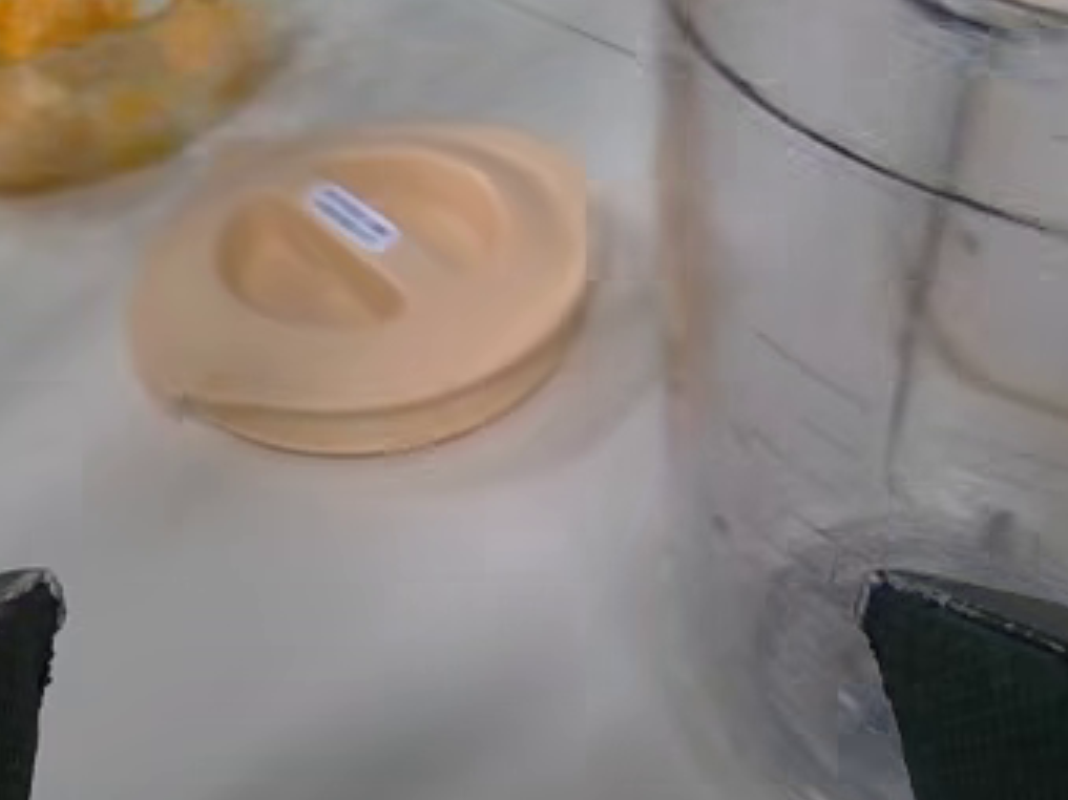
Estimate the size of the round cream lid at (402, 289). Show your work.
Actual size ≈ 12.3 cm
Edge pixels: (140, 289), (584, 289)
Apparent size = 584 - 140 = 444 px
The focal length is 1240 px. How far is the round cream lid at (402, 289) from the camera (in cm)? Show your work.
Distance from the camera = focal length × actual size / apparent size = 1240 × 12.3 / 444 = 34.4 cm
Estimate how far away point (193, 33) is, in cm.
40.5
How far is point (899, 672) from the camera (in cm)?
9.5
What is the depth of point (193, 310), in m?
0.34
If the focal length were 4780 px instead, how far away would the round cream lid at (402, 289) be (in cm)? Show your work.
Distance from the camera = focal length × actual size / apparent size = 4780 × 12.3 / 444 = 132.4 cm
